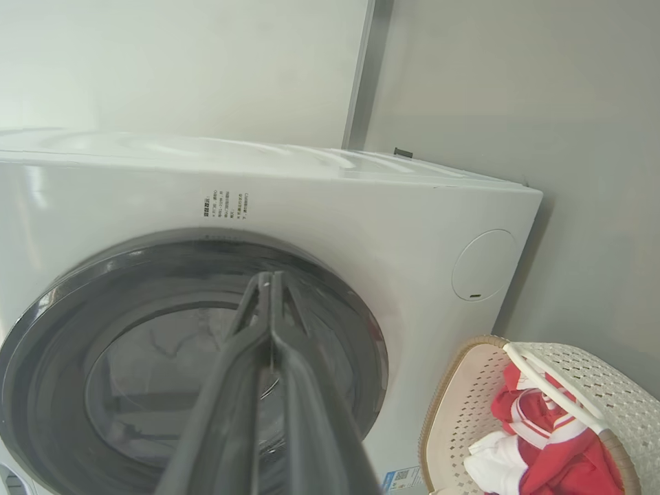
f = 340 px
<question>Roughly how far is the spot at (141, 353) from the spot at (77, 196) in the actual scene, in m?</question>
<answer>0.217</answer>
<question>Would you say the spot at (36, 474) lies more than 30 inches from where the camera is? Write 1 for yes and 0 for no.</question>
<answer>0</answer>
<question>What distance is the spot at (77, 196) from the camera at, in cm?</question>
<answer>32.4</answer>
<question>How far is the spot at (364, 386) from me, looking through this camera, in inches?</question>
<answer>18.8</answer>
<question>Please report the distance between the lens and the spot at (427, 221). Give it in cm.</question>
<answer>46.9</answer>
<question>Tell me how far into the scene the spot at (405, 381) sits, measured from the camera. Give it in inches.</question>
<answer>21.6</answer>
